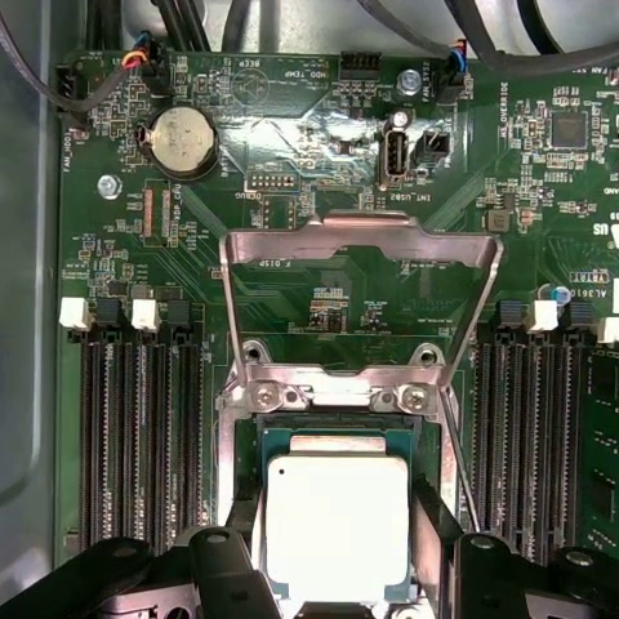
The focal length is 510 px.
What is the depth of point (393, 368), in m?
0.16
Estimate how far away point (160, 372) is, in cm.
15.9
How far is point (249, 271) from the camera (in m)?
0.16
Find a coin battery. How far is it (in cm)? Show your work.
Location: (183, 138)
Edges: (155, 113), (210, 169)
Size in the image = √((210 - 155)² + (169 - 113)²) = 78 px
Actual size ≈ 2.4 cm
Depth = focal length · actual size / size in the image = 510 · 2.4 / 78 = 15.7 cm
